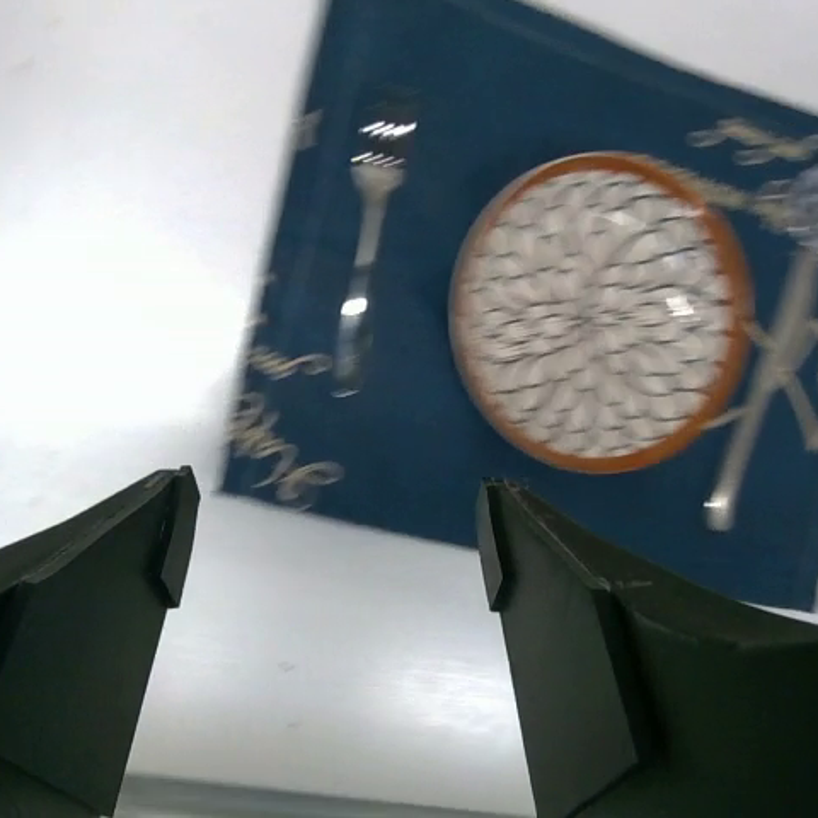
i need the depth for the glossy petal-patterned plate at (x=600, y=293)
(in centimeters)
46.1 centimeters
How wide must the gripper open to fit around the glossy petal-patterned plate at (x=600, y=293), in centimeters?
20.7 centimeters
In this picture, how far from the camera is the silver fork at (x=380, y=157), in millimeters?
433 millimeters
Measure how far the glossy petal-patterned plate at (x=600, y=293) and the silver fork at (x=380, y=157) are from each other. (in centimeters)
17.6 centimeters
